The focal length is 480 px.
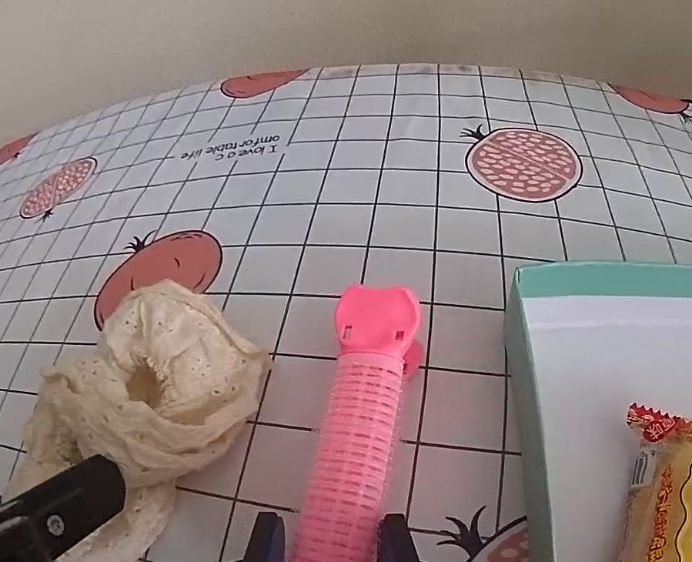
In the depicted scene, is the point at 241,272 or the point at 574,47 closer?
the point at 241,272

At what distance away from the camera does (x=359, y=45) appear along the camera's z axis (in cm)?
38.9

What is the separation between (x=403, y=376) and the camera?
0.524ft

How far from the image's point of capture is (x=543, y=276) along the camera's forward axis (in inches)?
6.03

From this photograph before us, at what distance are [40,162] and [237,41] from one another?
21.0 cm

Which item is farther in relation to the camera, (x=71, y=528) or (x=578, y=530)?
(x=578, y=530)

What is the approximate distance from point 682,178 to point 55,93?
0.595 meters

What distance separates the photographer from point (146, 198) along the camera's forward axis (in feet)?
0.902

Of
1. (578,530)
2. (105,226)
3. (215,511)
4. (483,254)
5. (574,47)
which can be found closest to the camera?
(578,530)

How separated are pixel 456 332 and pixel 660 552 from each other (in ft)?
0.358

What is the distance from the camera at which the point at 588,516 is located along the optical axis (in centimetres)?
12.2

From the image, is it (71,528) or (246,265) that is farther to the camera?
(246,265)

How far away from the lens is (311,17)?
14.80 inches

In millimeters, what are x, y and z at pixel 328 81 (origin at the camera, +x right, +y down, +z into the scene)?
(-11, -151, 333)

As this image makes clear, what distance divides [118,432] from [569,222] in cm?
20.8

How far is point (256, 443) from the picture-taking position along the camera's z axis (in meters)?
0.159

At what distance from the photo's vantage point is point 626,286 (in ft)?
0.507

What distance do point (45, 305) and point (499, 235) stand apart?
242 mm

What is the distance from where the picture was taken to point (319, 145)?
27.5cm

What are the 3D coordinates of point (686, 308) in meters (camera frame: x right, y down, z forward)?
(0.138, 0.001, 0.157)

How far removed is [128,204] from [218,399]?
0.180 meters

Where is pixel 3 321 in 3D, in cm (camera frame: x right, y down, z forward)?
(-20.6, 1.1, 23.4)

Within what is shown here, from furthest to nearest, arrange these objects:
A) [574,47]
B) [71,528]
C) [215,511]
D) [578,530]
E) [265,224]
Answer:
1. [574,47]
2. [265,224]
3. [215,511]
4. [578,530]
5. [71,528]
